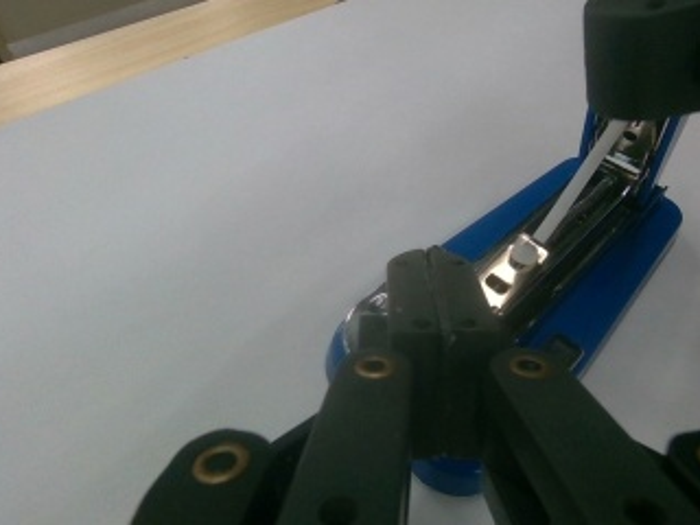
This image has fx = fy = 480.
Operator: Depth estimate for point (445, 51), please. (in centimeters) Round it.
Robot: approx. 25 cm
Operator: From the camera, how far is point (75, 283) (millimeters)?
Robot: approx. 157 mm
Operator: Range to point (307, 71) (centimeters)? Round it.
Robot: approx. 24 cm
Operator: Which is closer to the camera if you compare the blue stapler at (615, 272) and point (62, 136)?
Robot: the blue stapler at (615, 272)
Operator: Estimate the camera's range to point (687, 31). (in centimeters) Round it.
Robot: approx. 7 cm
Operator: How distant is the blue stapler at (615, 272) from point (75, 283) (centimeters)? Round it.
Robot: approx. 17 cm
